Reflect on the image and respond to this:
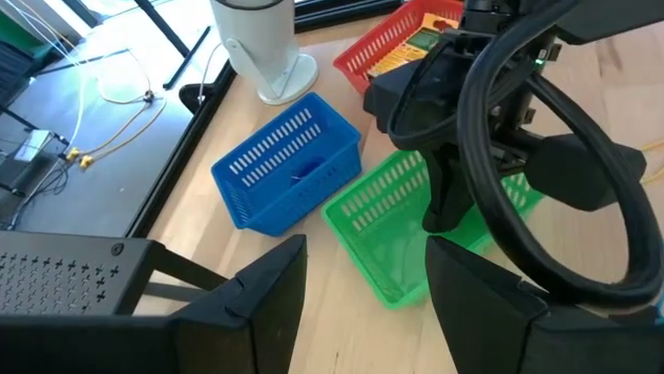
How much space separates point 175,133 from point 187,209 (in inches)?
77.43

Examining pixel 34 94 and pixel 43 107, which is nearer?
pixel 43 107

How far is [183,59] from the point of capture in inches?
109.71

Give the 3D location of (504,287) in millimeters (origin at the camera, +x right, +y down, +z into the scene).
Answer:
(36, 21, 70)

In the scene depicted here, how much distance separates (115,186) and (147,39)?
1923 mm

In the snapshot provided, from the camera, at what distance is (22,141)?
9.179 ft

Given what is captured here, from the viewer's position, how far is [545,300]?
0.07 meters

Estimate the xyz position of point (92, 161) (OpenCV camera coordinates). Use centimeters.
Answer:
(-170.7, -18.4, 241.9)

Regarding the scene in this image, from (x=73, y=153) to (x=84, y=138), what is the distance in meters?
0.16

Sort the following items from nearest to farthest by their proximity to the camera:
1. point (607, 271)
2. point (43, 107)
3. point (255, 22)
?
1. point (607, 271)
2. point (255, 22)
3. point (43, 107)

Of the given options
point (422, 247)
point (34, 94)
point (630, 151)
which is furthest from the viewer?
point (34, 94)

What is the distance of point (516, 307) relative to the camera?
0.06 meters

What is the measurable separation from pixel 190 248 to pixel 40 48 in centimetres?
482.9

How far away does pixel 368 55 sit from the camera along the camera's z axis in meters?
0.44

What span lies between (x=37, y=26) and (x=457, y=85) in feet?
16.54

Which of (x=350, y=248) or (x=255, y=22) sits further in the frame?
(x=255, y=22)

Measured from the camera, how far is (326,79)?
0.51 metres

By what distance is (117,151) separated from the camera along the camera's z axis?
2.36 meters

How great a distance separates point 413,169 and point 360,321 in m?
0.14

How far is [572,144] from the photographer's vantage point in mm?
165

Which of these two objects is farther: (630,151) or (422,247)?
(422,247)

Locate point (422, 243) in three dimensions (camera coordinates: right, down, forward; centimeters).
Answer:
(8.3, 5.1, 30.8)

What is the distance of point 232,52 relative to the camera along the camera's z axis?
1.483 feet
